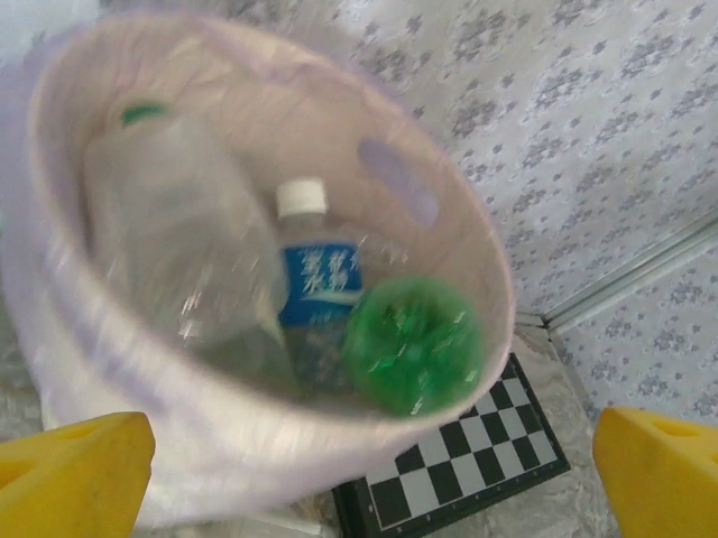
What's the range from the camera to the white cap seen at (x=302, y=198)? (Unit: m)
0.280 metres, roughly.
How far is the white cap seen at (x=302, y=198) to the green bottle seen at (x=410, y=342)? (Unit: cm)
About 13.6 centimetres apart.
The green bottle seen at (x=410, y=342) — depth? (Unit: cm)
18.2 centimetres or so.
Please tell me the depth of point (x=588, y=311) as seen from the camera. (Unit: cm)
Looks like 87.6 centimetres.
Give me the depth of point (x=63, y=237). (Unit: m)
Estimated at 0.141 metres.
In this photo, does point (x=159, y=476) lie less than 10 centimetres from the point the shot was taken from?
nope
